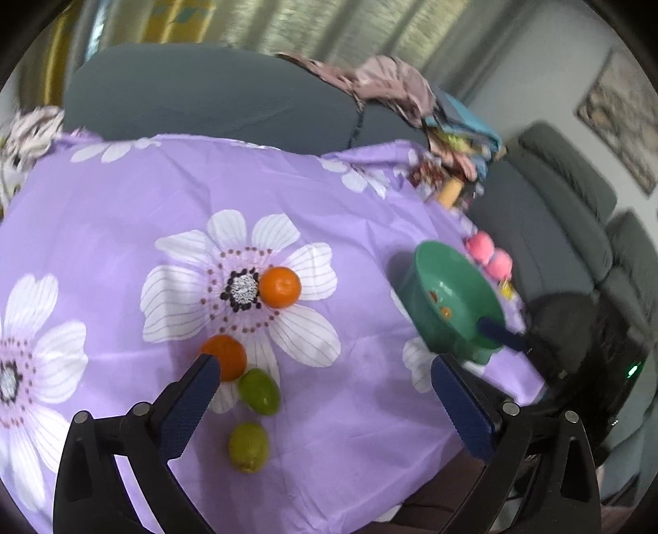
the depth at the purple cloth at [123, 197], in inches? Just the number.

10.0

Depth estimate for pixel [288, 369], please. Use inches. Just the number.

9.5

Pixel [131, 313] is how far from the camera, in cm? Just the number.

18.4

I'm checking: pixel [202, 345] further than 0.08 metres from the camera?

Yes.

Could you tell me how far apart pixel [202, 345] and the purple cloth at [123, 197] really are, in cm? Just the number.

25.4

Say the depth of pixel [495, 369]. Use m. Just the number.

0.382

